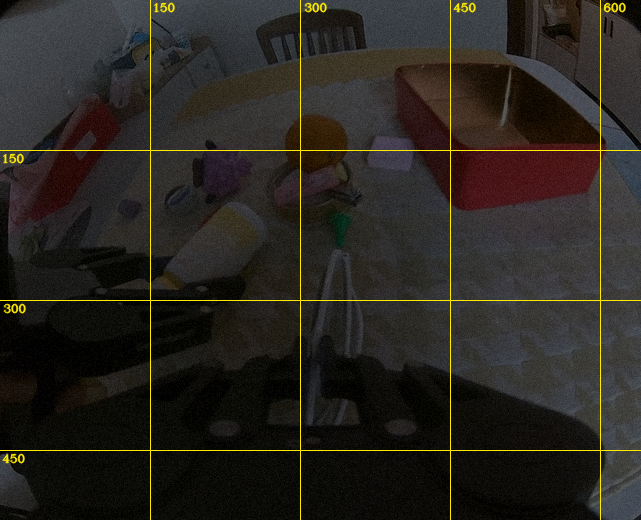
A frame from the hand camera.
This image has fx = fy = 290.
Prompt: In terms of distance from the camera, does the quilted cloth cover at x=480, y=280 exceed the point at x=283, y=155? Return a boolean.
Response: False

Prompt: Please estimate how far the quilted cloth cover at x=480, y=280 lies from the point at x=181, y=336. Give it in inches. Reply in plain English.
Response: About 7.7 inches, straight-line.

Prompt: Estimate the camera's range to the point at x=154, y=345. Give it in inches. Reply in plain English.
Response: I'd estimate 4.8 inches.

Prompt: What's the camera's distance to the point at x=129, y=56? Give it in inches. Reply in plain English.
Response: The depth is 26.3 inches.

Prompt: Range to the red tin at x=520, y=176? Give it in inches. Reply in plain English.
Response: Somewhere near 7.5 inches.

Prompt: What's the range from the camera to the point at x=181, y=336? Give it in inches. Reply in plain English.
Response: Depth: 5.3 inches.

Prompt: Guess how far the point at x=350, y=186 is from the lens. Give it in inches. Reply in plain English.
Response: The depth is 9.5 inches.

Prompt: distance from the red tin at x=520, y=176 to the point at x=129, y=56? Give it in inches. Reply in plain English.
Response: About 45.3 inches.

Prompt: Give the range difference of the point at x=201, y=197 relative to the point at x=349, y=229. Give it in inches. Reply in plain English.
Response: The point at x=201, y=197 sits 2.9 inches further back.

